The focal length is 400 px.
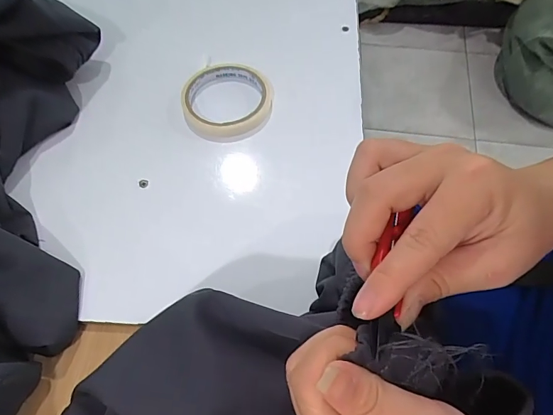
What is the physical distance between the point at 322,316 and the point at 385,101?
1333 mm

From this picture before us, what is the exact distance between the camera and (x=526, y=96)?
1306 millimetres

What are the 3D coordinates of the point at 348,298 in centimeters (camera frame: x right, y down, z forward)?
(3.9, 4.9, 21.7)

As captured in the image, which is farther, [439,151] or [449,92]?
[449,92]

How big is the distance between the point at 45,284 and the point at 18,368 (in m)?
0.065

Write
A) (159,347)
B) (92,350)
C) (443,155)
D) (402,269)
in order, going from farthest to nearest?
(92,350)
(159,347)
(443,155)
(402,269)

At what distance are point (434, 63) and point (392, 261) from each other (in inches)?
60.39

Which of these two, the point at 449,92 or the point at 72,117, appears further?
the point at 449,92

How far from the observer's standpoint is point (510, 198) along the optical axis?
0.181 meters

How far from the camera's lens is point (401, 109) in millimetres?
1428

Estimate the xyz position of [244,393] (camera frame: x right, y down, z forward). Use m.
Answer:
(-0.019, 0.111, 0.241)

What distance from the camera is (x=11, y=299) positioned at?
1.034 ft

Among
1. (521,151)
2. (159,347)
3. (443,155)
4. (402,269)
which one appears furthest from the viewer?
(521,151)

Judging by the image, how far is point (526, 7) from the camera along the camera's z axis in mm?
1339

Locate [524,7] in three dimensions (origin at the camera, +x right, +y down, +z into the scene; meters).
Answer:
(0.830, -0.667, 1.347)

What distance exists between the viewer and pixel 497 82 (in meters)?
1.410

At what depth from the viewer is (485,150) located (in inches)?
52.09

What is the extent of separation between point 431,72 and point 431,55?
0.080 metres

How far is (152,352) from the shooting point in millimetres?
253

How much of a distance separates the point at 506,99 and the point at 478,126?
0.172m

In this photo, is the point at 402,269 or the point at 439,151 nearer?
the point at 402,269

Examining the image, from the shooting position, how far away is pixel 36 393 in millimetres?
317

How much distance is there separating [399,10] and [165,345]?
1.613 meters
